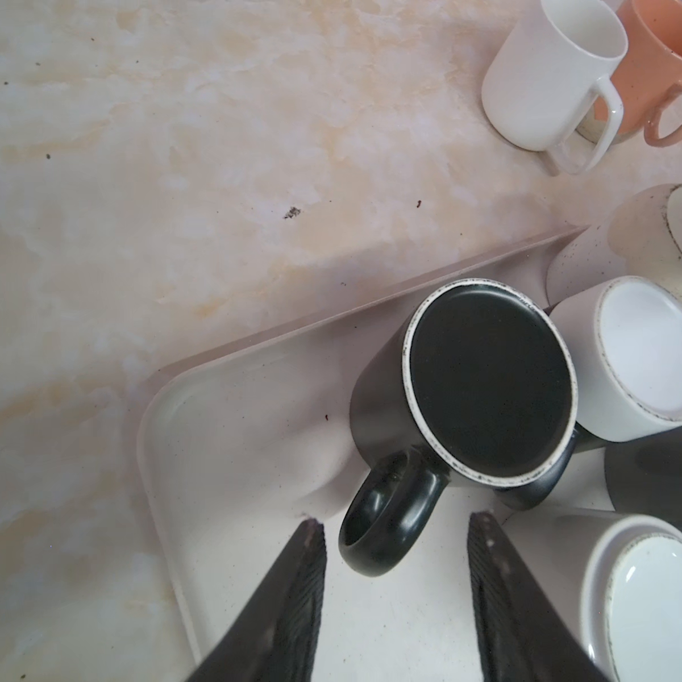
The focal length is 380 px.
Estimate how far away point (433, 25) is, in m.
0.381
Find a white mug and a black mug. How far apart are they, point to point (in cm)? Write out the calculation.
White mug: pixel (564, 48), depth ≈ 28.1 cm
Black mug: pixel (465, 391), depth ≈ 14.9 cm
Difference across the image ≈ 23.6 cm
Depth difference = 28.1 − 14.9 = 13.2 cm
Straight-line distance = √(difference across the image² + depth difference²) = √(23.6² + 13.2²) = 27.0 cm
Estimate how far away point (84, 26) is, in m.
0.264
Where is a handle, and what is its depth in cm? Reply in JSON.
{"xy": [397, 495], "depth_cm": 14.4}
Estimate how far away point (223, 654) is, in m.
0.059
